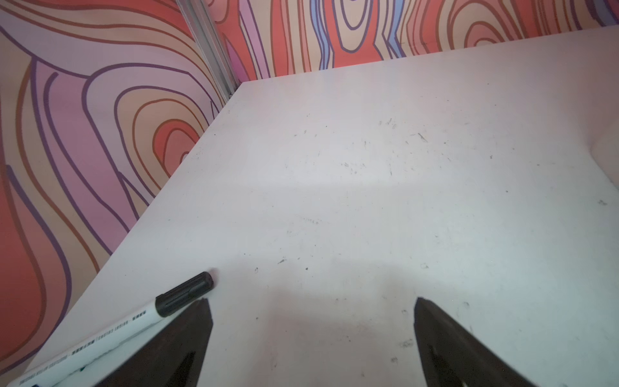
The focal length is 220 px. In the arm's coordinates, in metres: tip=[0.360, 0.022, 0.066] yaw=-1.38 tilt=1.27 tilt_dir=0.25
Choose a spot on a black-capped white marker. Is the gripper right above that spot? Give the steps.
Black-capped white marker: pixel (133, 326)
Going straight down, the gripper lands at: (328, 344)
Gap right in the picture ≈ -0.138 m
Gap up in the picture ≈ 0.014 m
Picture right, in the arm's axes = (cos(yaw), sin(yaw)) = (cos(-1.38), sin(-1.38)) = (0.190, -0.982)
Picture up, in the arm's axes = (-sin(yaw), cos(yaw)) = (0.982, 0.190)
Move = gap right × picture right + gap up × picture up = -0.138 × (0.190, -0.982) + 0.014 × (0.982, 0.190) = (-0.012, 0.138) m
New position = tip + move = (0.360, 0.022) + (-0.012, 0.138) = (0.348, 0.160) m
Length of the move = √((-0.012)² + 0.138²) = 0.139 m
Lined up (within 0.02 m)? 0.139 ≥ 0.02, so no
